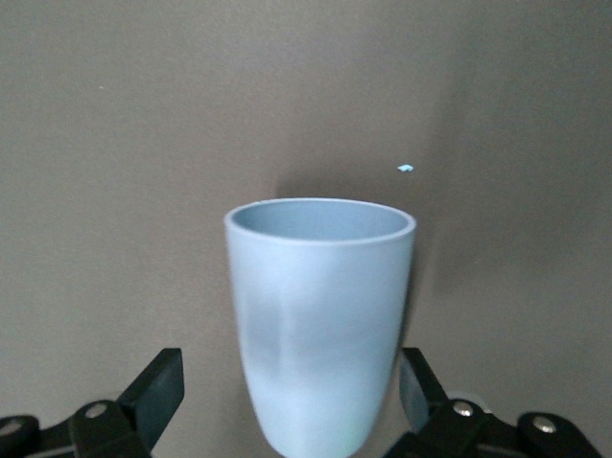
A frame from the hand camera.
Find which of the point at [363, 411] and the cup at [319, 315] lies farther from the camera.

the point at [363, 411]

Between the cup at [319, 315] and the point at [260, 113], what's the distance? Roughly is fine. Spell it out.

four inches

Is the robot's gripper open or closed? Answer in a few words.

The gripper is open.

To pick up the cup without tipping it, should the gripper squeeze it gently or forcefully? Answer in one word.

Gently

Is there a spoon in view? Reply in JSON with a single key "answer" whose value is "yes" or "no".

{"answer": "no"}

